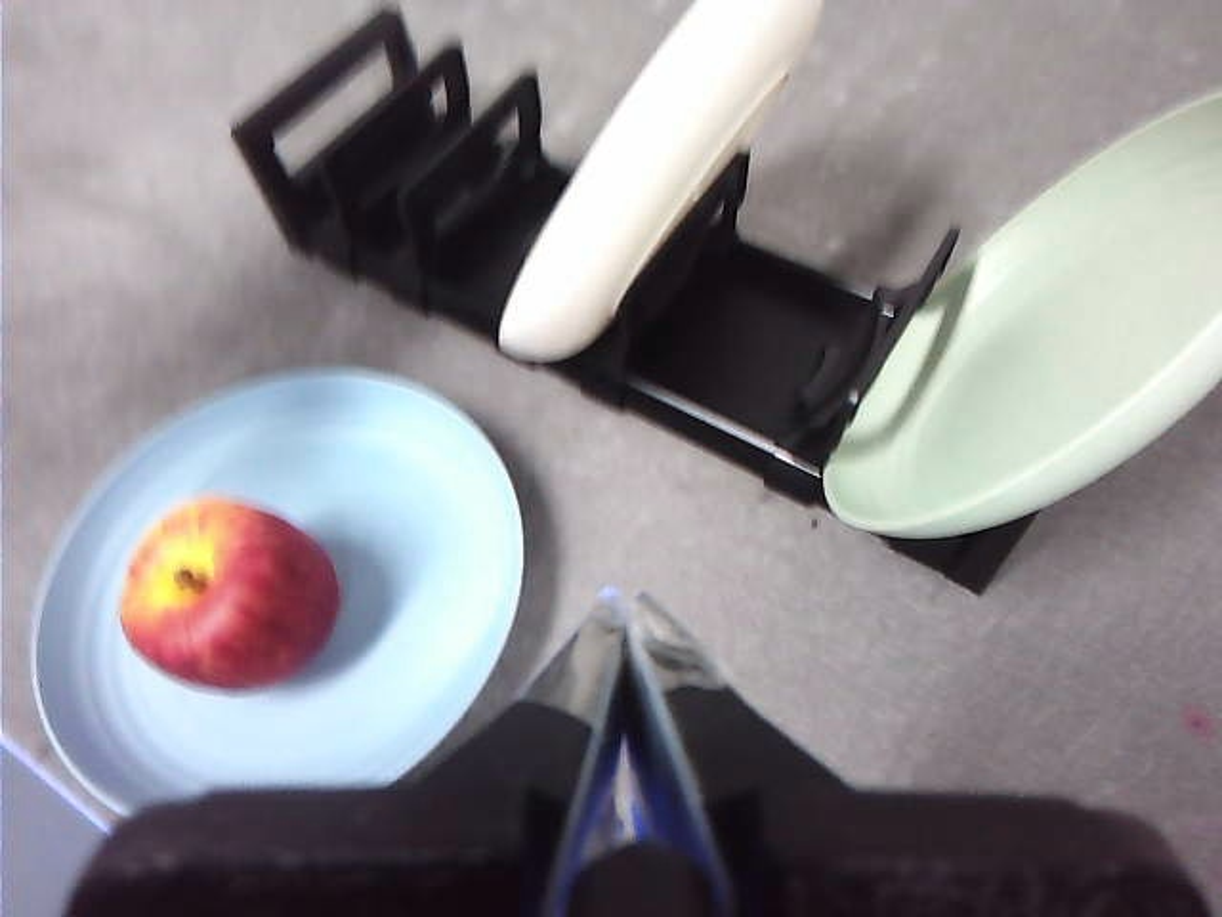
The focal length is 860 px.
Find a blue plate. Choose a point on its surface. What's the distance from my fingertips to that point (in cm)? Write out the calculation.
Where the fingertips would meet: at (625, 622), depth ≈ 13.4 cm
Blue plate: at (371, 463), depth ≈ 40.1 cm
Ahead = object depth − fingertip depth = 40.1 − 13.4 = 26.7 cm
Right of the fingertips ≈ -11.9 cm
Down from the fingertips ≈ -2.3 cm
Distance = √(ahead² + right² + down²) = √(26.7² + (-11.9)² + (-2.3)²) = 29.3 cm
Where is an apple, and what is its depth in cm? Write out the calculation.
Position in the image: (231, 593)
Opposite edges: (202, 683), (259, 511)
Size in the image = √((259 − 202)² + (683 − 511)²) = 181 px
Real size ≈ 6.3 cm
Depth = focal length × real size / size in the image = 860 × 6.3 / 181 = 29.9 cm
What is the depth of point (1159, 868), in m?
0.054
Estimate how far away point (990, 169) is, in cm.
48.8
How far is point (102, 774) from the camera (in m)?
0.325
